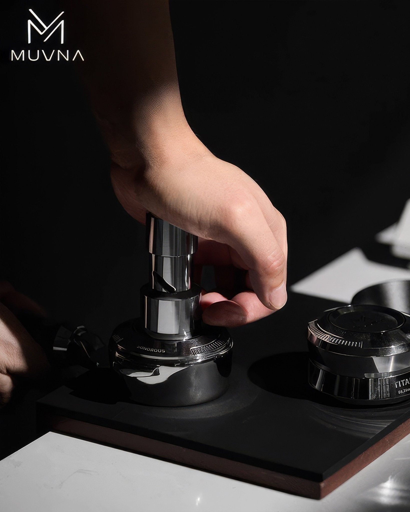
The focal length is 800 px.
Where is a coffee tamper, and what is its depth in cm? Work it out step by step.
Position in the image: (170, 329)
Opposite edges: (164, 220), (175, 405)
Apparent size = √((175 - 164)² + (405 - 220)²) = 185 px
Real size ≈ 10.3 cm
Distance = focal length · real size / apparent size = 800 · 10.3 / 185 = 44.5 cm
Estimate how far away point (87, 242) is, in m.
0.534
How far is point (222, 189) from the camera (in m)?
0.429
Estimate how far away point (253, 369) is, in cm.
49.1
